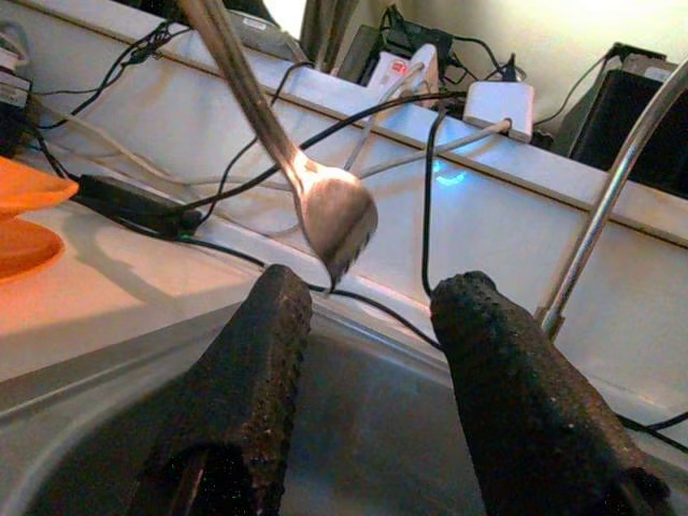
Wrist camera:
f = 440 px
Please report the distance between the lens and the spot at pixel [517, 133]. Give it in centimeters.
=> 42.4 cm.
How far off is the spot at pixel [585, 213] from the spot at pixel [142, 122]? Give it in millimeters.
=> 535 mm.
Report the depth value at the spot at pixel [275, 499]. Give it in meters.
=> 0.061 m.
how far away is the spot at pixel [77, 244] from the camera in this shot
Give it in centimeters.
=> 36.6 cm.
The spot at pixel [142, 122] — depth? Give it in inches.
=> 21.9 in.
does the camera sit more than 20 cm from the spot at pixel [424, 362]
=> Yes.
